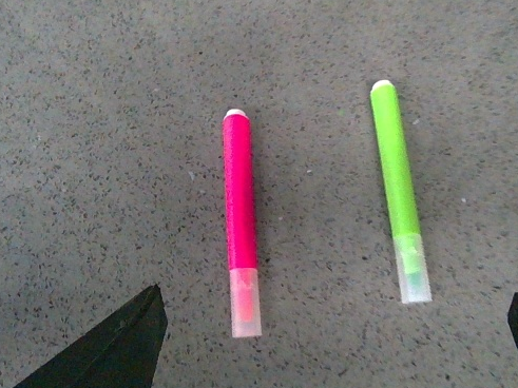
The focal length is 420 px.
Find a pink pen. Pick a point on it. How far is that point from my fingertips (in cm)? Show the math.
Where the fingertips would meet: pixel (328, 299), depth ≈ 10.0 cm
Pink pen: pixel (242, 232), depth ≈ 22.8 cm
Forward = object depth - fingertip depth = 22.8 - 10.0 = 12.8 cm
Right of the fingertips ≈ -3.7 cm
Down from the fingertips ≈ -0.8 cm
Straight-line distance = sqrt(forward^2 + right^2 + down^2) = sqrt(12.8^2 + (-3.7)^2 + (-0.8)^2) = 13.3 cm
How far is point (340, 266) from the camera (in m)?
0.231
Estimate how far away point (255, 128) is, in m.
0.261
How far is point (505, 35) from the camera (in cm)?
27.1
